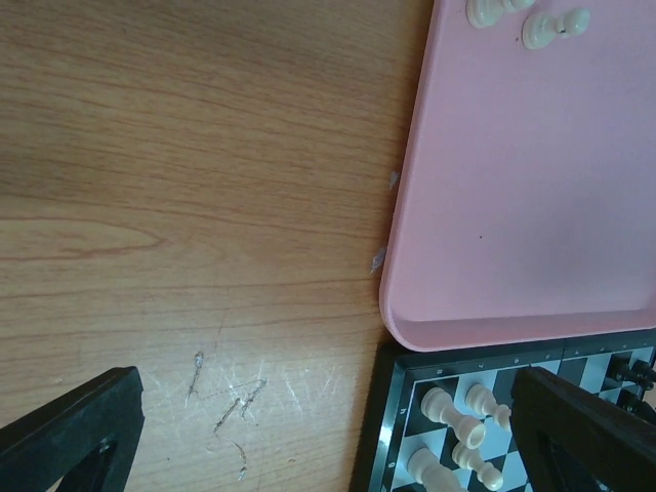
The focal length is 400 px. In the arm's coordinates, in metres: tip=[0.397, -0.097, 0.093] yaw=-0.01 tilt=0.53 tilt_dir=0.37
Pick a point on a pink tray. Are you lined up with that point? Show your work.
Pink tray: pixel (523, 240)
Going straight down, the gripper lands at: (233, 290)
Gap right in the image ≈ 0.173 m
Gap up in the image ≈ 0.003 m
Image right, in the arm's axes = (cos(yaw), sin(yaw)) = (cos(-0.01), sin(-0.01)) = (1.000, -0.010)
Image up, in the arm's axes = (-sin(yaw), cos(yaw)) = (0.010, 1.000)
Move = gap right · image right + gap up · image up = 0.173 · (1.000, -0.010) + 0.003 · (0.010, 1.000) = (0.173, 0.001) m
New position = tip + move = (0.397, -0.097) + (0.173, 0.001) = (0.570, -0.096) m
Distance to move = √(0.173² + 0.001²) = 0.173 m
Lined up (within 0.02 m)? 0.173 ≥ 0.02, so no
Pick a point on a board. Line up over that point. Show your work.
Board: pixel (397, 429)
Going straight down, the gripper lands at: (233, 290)
Gap right in the image ≈ 0.076 m
Gap up in the image ≈ -0.085 m
Image right, in the arm's axes = (cos(yaw), sin(yaw)) = (cos(-0.01), sin(-0.01)) = (1.000, -0.010)
Image up, in the arm's axes = (-sin(yaw), cos(yaw)) = (0.010, 1.000)
Move = gap right · image right + gap up · image up = 0.076 · (1.000, -0.010) + (-0.085) · (0.010, 1.000) = (0.075, -0.086) m
New position = tip + move = (0.397, -0.097) + (0.075, -0.086) = (0.472, -0.183) m
Distance to move = √(0.075² + (-0.086)²) = 0.114 m
Lined up to begin with (within 0.02 m)? 0.114 ≥ 0.02, so no
